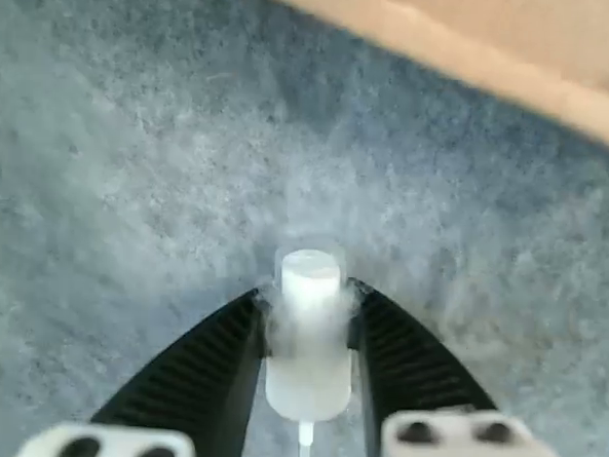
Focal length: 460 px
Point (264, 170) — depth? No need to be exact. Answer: around 11 centimetres
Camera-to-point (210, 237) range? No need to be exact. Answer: around 12 centimetres
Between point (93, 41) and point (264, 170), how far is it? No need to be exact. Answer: around 5 centimetres
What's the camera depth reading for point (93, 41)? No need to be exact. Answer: around 10 centimetres
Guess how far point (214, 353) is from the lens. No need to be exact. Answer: around 10 centimetres
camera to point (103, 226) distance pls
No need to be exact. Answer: around 12 centimetres
